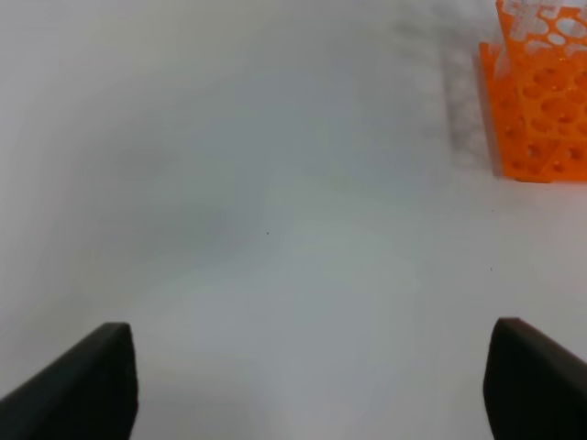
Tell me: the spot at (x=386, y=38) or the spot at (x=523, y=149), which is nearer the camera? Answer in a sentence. Pretty sure it's the spot at (x=523, y=149).
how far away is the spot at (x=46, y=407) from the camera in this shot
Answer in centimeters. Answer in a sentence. It's roughly 8.6 cm from the lens.
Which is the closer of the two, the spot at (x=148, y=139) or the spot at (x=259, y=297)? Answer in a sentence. The spot at (x=259, y=297) sits closer.
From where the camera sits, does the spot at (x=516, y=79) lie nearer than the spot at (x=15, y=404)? nope
